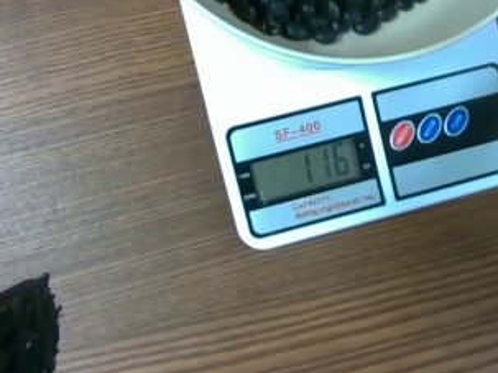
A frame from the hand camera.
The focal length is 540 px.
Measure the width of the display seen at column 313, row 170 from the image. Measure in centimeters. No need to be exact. approximately 2 centimeters
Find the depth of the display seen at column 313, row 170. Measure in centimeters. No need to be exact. approximately 26 centimeters
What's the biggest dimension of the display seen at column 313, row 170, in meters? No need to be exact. approximately 0.05 meters
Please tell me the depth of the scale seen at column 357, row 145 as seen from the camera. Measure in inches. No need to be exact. approximately 10 inches
